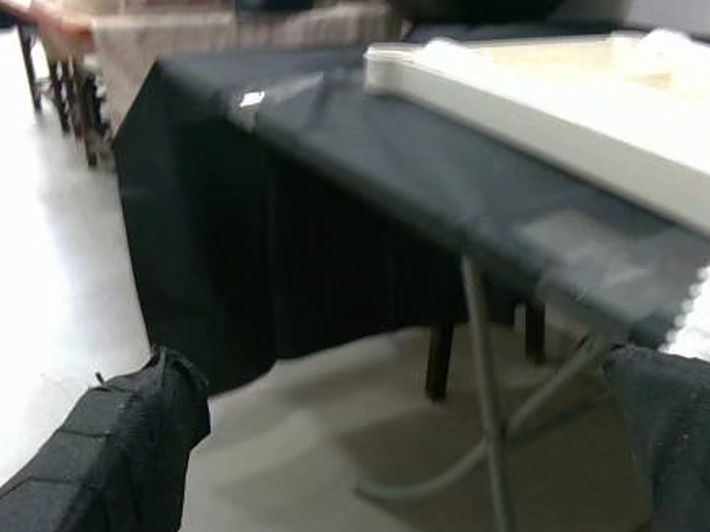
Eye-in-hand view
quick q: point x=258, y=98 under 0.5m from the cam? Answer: no
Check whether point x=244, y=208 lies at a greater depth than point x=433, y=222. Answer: yes
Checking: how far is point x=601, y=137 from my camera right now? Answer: 0.442m
